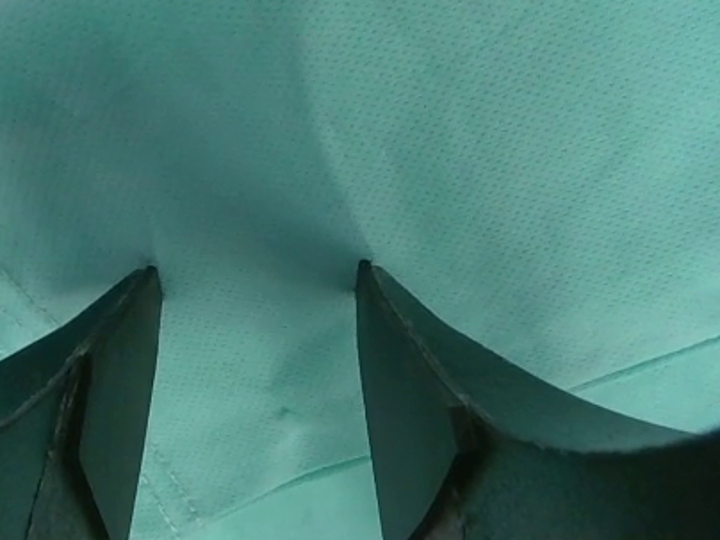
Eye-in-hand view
Distance from the fingertips to the teal fabric at 490,47: 67 millimetres.
